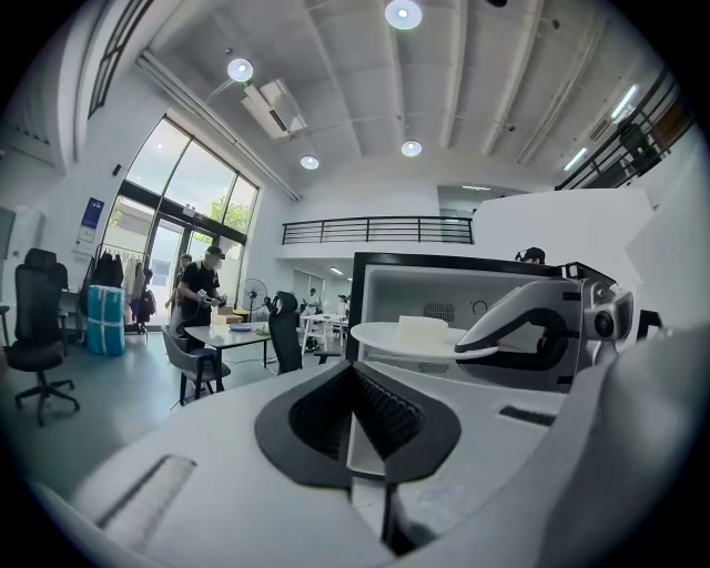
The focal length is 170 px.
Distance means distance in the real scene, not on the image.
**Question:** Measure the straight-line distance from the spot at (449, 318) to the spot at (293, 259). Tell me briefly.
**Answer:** Approximately 522 cm.

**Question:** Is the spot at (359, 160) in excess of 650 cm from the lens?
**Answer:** nope

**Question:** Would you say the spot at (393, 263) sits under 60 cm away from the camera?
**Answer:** yep

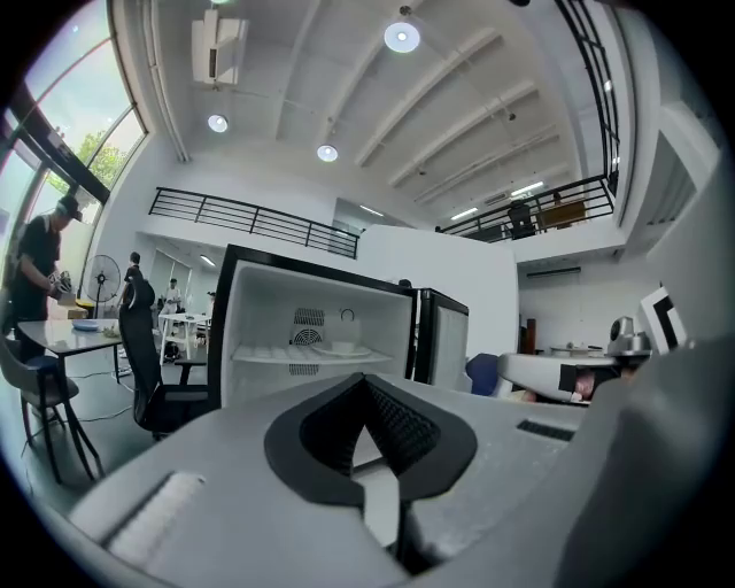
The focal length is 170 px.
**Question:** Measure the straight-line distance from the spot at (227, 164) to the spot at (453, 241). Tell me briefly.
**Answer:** Approximately 550 cm.

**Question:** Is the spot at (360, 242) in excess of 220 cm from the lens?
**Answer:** yep

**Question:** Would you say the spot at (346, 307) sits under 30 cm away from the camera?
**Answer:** nope

